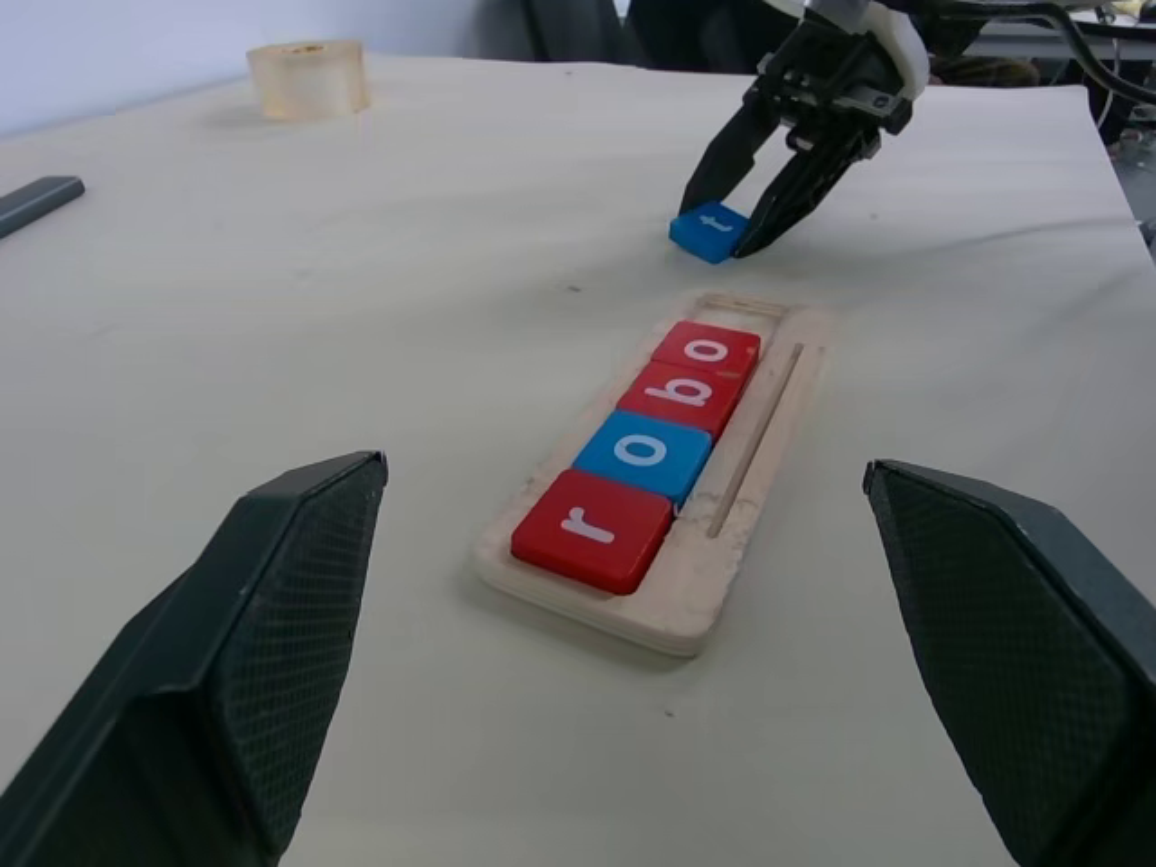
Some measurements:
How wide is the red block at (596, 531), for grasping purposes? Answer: about 3.4cm
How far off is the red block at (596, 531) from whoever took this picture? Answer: about 18.3cm
